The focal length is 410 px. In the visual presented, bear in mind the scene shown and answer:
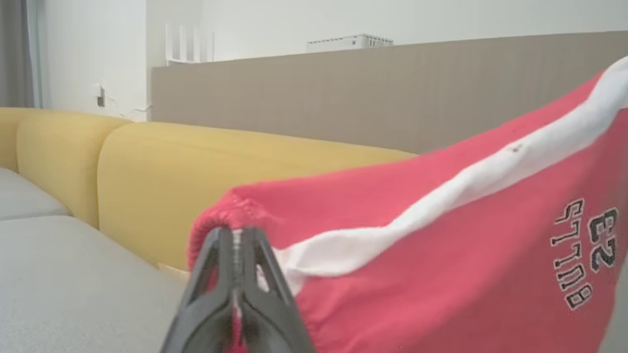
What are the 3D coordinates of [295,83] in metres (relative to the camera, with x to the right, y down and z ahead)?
(-0.053, -0.252, 1.130)

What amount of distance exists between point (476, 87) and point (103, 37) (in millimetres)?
1808

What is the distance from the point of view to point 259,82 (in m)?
1.22

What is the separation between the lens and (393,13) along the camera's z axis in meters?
1.24

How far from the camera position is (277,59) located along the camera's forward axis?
117.0 centimetres

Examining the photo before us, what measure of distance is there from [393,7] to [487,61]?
500mm

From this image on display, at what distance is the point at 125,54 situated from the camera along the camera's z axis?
1.78 m

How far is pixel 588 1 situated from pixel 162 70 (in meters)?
1.34

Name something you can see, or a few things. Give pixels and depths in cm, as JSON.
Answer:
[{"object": "yellow backrest", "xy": [216, 179], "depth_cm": 87.8}]

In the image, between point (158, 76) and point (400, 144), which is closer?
point (400, 144)

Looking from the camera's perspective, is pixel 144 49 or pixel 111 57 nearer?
pixel 144 49

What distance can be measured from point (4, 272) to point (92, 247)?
0.26 m

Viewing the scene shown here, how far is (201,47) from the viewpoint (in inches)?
71.26

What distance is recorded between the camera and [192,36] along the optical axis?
177.9cm

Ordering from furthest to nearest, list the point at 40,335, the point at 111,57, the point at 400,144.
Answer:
the point at 111,57 > the point at 400,144 > the point at 40,335

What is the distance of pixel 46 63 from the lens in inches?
102.35

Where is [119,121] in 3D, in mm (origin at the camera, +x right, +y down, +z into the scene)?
(-733, -214, 1453)

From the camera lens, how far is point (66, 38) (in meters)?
2.30
